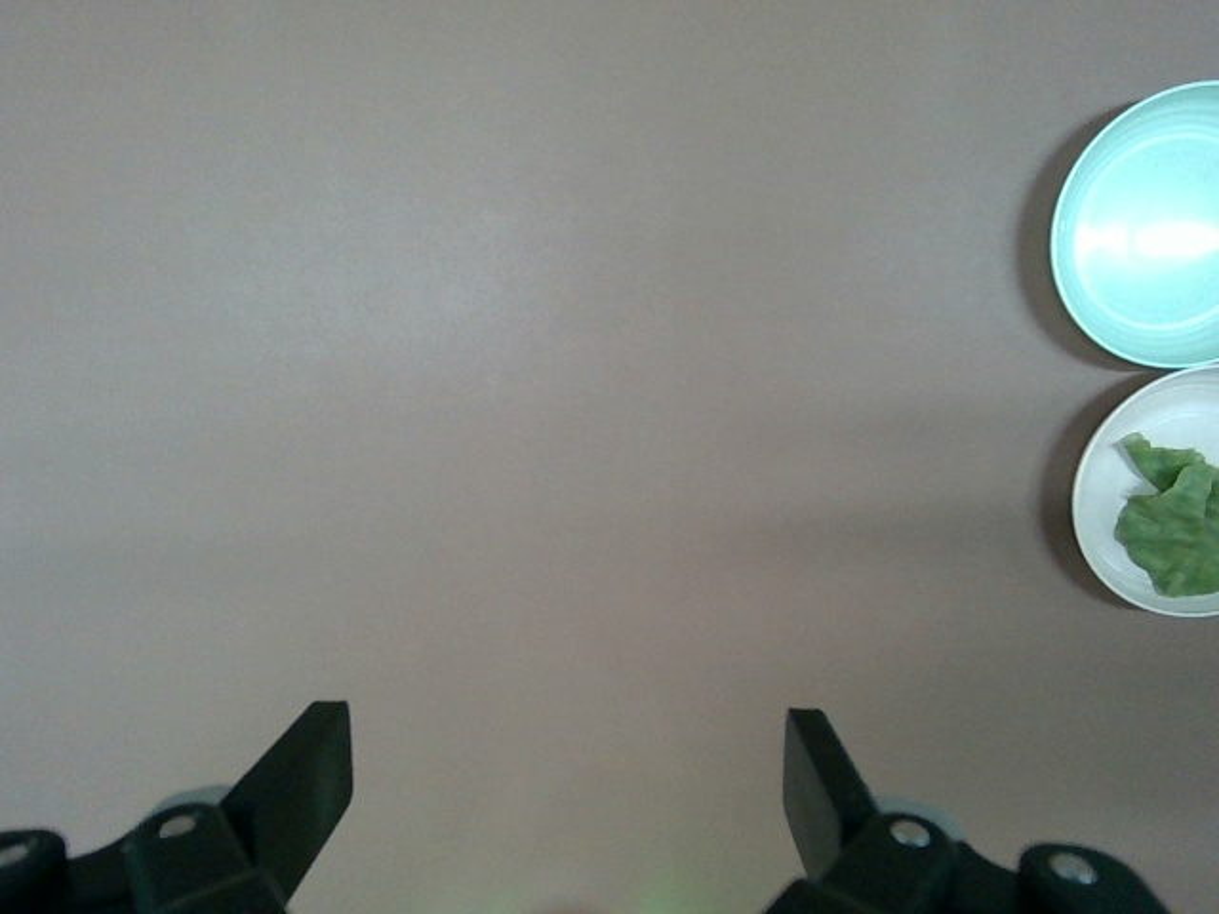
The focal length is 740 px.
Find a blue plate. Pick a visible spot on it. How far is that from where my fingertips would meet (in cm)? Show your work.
Where the fingertips would meet: pixel (569, 744), depth ≈ 16.4 cm
Blue plate: pixel (1136, 218), depth ≈ 54.5 cm
Forward = object depth - fingertip depth = 54.5 - 16.4 = 38.1 cm
Right of the fingertips ≈ 39.8 cm
Down from the fingertips ≈ -24.6 cm
Distance = sqrt(forward^2 + right^2 + down^2) = sqrt(38.1^2 + 39.8^2 + (-24.6)^2) = 60.3 cm
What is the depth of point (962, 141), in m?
0.55
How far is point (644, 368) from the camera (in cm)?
59.0
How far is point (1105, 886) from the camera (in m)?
0.09
